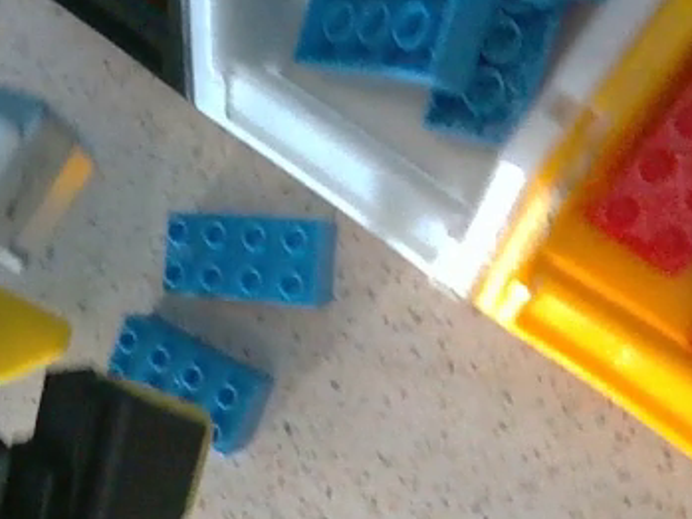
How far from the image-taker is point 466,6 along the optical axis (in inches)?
9.51

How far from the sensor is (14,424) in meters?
0.344

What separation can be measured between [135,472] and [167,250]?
11.3 centimetres

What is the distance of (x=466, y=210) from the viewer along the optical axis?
0.815 feet

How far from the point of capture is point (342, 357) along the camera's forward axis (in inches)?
11.67

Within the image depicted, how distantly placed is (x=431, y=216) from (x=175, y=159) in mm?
128

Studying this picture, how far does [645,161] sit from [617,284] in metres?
0.038

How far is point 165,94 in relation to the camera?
324mm

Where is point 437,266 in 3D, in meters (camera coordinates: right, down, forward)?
(0.028, 0.003, 0.245)

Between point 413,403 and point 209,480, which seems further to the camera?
point 209,480

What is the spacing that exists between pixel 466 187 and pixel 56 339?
17.1 centimetres

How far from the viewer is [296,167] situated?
0.871 ft

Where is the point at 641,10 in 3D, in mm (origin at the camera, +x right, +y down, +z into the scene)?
(68, -57, 195)

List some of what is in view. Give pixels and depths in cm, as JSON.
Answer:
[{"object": "white bin", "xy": [278, 117], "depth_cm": 26.1}, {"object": "yellow bin", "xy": [655, 373], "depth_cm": 22.4}]

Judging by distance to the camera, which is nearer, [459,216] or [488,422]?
[459,216]

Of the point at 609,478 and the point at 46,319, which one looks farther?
the point at 46,319

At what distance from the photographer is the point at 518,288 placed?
9.04 inches

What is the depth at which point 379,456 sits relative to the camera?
29.0 cm
